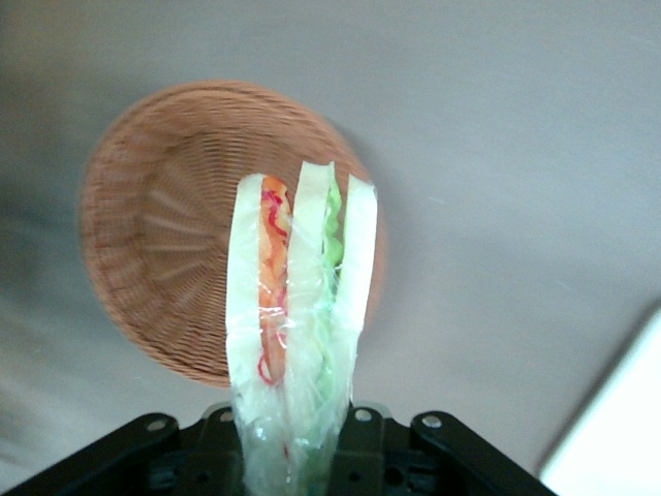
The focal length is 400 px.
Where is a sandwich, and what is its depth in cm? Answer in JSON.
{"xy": [297, 321], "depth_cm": 11.0}
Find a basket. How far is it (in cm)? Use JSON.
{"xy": [165, 258], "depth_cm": 43.0}
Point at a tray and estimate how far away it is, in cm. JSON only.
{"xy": [620, 424], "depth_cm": 42.0}
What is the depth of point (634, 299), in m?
0.387
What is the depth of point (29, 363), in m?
0.511
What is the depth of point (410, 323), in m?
0.426
